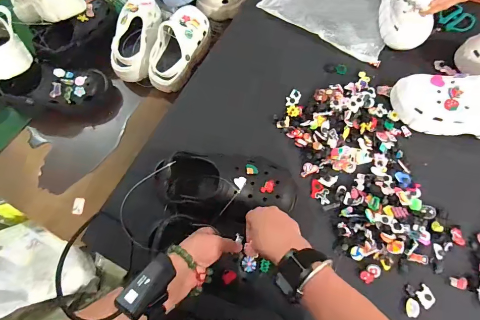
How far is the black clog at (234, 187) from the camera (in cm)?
57.0
